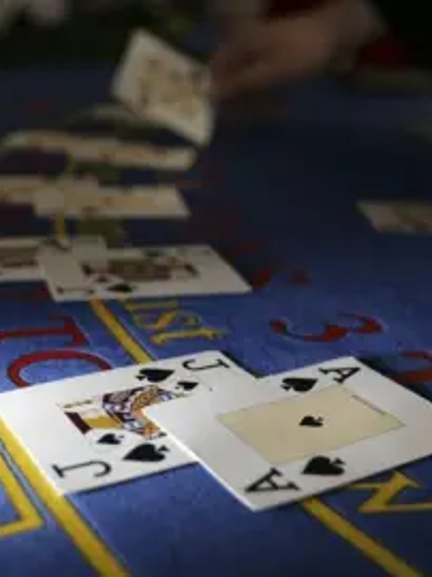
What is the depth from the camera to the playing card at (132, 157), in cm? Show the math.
Edge pixels: (66, 149), (195, 161)
Physical size parallel to the image plane ≈ 8.7 cm
Size in the image = √((195 − 66)² + (161 − 149)²) = 130 px
Focal length ≈ 910 px
Depth = focal length × physical size ÷ size in the image = 910 × 8.7 ÷ 130 = 60.9 cm
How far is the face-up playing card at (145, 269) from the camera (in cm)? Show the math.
Edge pixels: (43, 276), (233, 267)
Physical size parallel to the image plane ≈ 8.6 cm
Size in the image = √((233 − 43)² + (276 − 267)²) = 190 px
Depth = focal length × physical size ÷ size in the image = 910 × 8.6 ÷ 190 = 41.2 cm
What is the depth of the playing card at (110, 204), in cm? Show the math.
Edge pixels: (31, 202), (184, 202)
Physical size parallel to the image plane ≈ 8.7 cm
Size in the image = 184 − 31 = 153 px
Depth = focal length × physical size ÷ size in the image = 910 × 8.7 ÷ 153 = 51.7 cm
